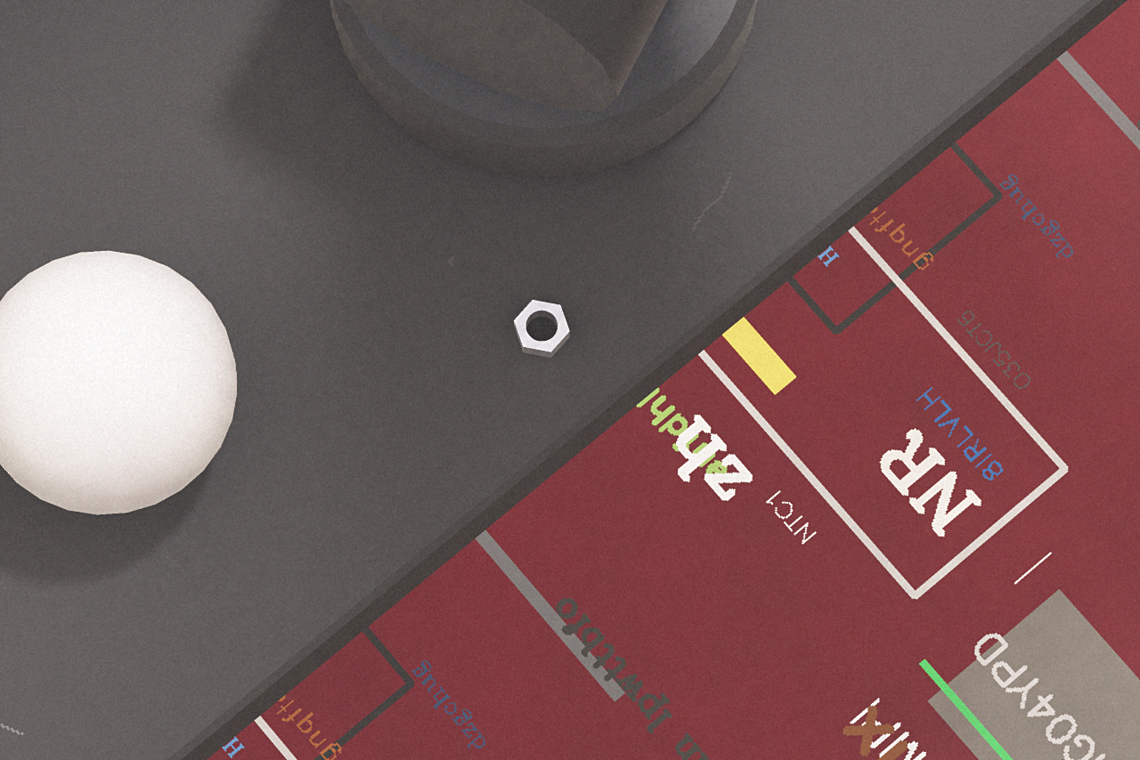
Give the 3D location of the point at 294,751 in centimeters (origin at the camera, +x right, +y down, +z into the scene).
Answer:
(-13.1, 17.7, 197.4)

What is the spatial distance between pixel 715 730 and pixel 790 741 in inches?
1.42

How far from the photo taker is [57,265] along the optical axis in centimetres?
103.3

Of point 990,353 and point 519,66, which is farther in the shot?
point 990,353

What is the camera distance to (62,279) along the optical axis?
1.03 meters

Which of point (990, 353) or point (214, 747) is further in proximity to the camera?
point (990, 353)

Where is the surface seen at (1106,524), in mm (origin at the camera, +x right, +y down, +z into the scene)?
(259, 70, 2001)

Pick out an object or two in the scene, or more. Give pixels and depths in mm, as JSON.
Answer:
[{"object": "ball", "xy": [110, 382], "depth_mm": 1013}]

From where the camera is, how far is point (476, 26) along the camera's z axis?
100.6 cm

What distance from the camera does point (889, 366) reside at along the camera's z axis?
2.02 metres

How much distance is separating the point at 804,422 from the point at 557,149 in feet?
3.14

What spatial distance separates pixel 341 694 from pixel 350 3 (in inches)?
38.36

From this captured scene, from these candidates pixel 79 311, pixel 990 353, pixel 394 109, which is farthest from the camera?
pixel 990 353

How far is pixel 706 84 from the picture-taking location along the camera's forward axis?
3.519ft

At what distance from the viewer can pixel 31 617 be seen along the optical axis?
106.6cm

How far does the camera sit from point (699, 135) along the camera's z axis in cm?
109.6

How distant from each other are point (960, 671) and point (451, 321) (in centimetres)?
93.9

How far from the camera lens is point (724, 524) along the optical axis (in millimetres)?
2000
